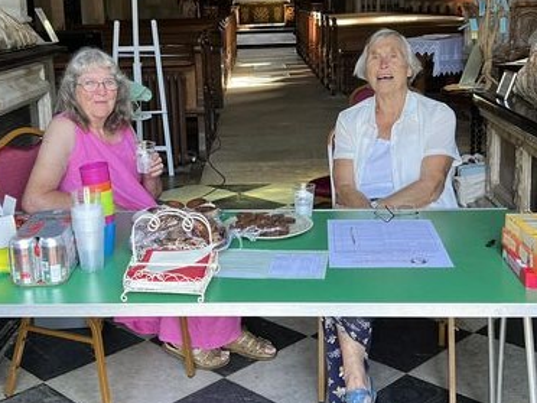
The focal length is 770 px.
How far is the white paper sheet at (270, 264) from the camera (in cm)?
176.0
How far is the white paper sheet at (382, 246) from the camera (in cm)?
187.8
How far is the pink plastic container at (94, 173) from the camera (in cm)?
182.2
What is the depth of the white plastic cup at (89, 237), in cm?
174.4
